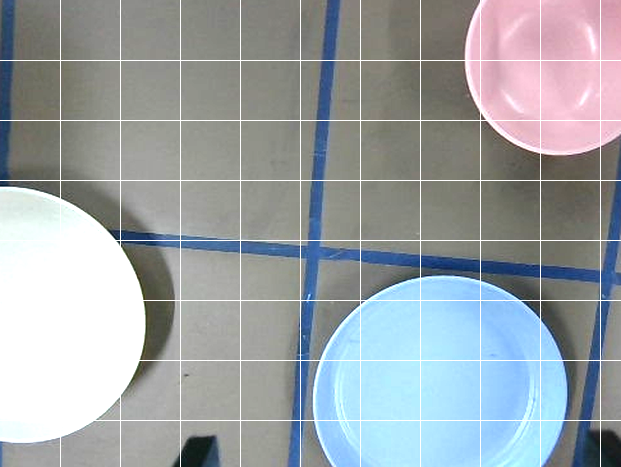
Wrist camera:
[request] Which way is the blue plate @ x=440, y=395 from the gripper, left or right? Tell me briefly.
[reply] To center on the blue plate @ x=440, y=395, the arm must translate right.
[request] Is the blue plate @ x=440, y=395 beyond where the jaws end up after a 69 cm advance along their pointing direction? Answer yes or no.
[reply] No
